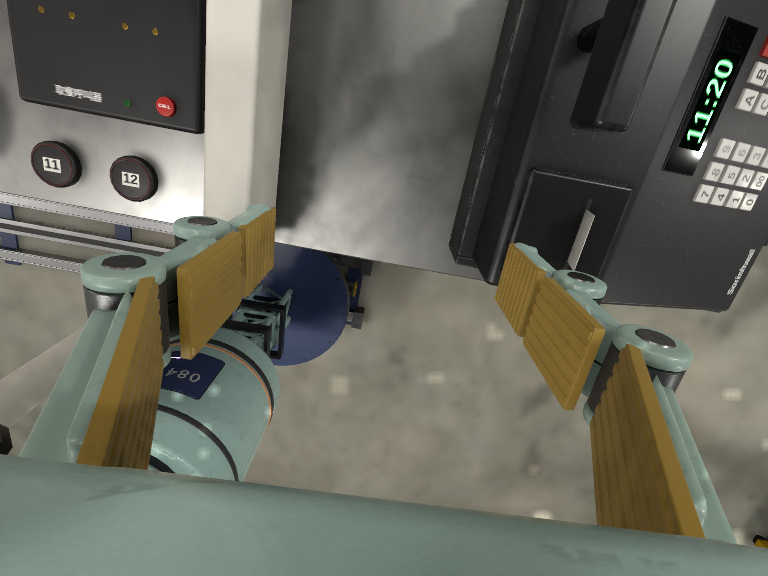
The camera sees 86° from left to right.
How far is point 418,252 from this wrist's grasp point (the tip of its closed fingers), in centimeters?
48.3

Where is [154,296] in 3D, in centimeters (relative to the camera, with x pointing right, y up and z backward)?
(-6.0, -0.2, -10.9)

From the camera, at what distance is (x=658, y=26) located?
28.9 centimetres

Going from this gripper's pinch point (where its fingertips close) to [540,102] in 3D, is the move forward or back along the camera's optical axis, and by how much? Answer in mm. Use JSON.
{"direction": "forward", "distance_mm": 211}

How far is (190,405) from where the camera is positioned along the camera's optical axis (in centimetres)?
67.8

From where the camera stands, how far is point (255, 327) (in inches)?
41.86

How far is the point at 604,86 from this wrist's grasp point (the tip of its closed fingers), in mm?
241

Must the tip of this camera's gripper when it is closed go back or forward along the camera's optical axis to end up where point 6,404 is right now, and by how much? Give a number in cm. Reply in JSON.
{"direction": "forward", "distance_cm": 2.9}

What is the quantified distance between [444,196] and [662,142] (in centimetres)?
29.2

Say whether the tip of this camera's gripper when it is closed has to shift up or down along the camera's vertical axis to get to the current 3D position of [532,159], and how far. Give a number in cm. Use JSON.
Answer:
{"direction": "up", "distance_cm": 12.2}

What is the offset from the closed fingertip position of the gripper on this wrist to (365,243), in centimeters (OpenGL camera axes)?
(-3.3, 6.2, -47.6)

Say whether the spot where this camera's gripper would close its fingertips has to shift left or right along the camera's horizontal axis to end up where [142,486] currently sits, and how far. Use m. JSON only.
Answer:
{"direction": "left", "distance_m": 0.020}

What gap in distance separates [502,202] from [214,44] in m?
0.344

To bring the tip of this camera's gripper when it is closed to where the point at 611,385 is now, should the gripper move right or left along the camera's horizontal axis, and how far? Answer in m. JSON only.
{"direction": "right", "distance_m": 0.064}

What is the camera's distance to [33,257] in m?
1.588

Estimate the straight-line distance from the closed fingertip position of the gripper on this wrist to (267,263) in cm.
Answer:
6.1

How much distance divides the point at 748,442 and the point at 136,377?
97.86 inches

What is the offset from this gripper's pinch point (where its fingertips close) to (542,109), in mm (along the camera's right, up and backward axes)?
(155, 167, -211)

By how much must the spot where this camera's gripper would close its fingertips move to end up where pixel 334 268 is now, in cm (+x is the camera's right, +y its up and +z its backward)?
(-16.1, 5.2, -112.1)

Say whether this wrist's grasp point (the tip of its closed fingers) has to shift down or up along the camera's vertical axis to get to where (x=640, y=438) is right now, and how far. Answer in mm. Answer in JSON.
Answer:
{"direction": "down", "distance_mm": 42}
